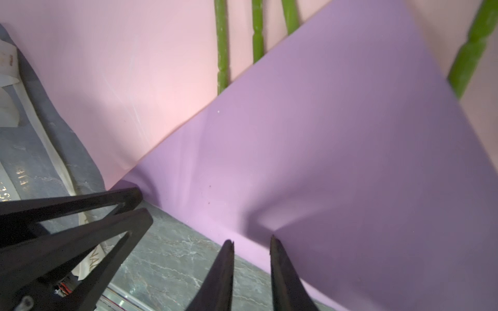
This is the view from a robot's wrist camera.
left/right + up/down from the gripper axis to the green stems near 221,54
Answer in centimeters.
You'd move 1.3 centimeters left and 8.8 centimeters up.

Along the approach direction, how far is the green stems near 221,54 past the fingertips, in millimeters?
Estimated 36 millimeters.

